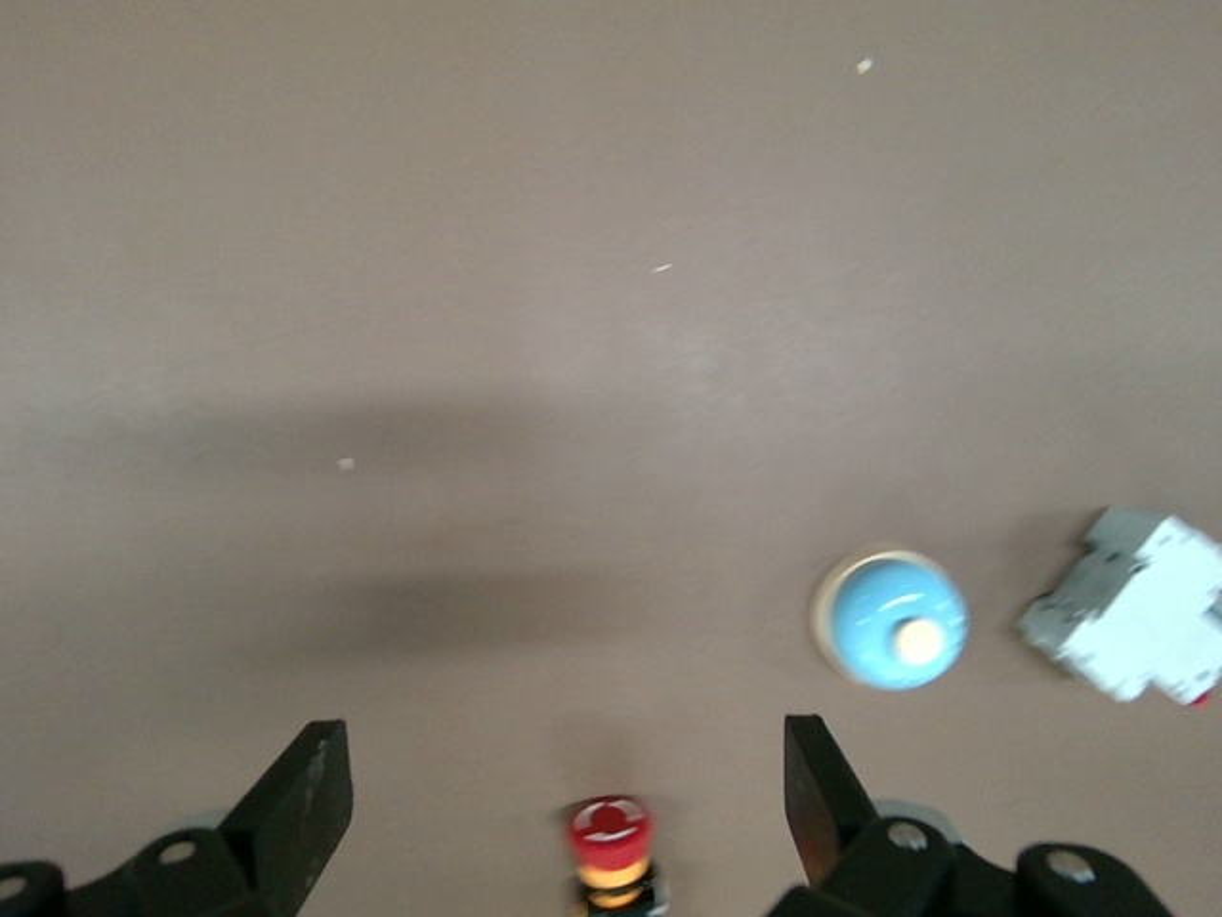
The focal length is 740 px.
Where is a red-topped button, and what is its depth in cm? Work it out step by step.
Position in the image: (613, 826)
Edge pixels: (568, 833), (652, 833)
Apparent size = 652 - 568 = 84 px
Physical size ≈ 3.8 cm
Depth = focal length × physical size / apparent size = 740 × 3.8 / 84 = 33.5 cm
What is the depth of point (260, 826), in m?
0.113
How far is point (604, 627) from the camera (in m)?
0.347
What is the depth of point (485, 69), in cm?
32.0
